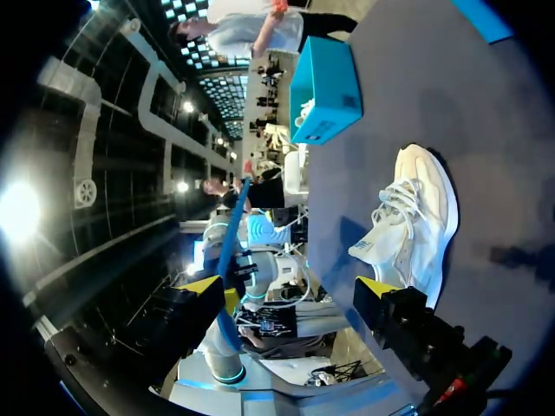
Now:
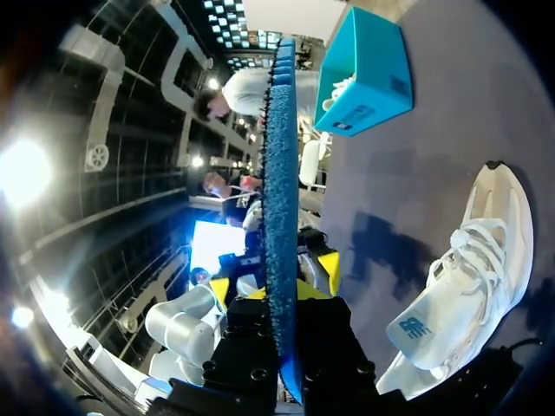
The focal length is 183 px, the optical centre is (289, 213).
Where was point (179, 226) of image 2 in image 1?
[174, 253]
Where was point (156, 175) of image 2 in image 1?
[144, 205]
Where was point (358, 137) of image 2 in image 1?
[327, 144]
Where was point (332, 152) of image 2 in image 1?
[309, 160]
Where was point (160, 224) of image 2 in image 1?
[155, 253]
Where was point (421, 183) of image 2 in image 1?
[374, 171]
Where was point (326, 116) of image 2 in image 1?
[299, 131]
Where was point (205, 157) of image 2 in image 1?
[189, 181]
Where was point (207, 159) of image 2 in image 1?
[192, 182]
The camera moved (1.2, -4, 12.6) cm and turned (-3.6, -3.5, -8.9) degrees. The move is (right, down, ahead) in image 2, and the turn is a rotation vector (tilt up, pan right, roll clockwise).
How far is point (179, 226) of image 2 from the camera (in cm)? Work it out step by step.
Same point in image 1: (174, 253)
Lens distortion: too large to triangulate
Depth by eye: about 557.9 cm
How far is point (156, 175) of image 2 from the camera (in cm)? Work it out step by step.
Same point in image 1: (144, 205)
Lens distortion: too large to triangulate
Depth by eye: about 427.2 cm
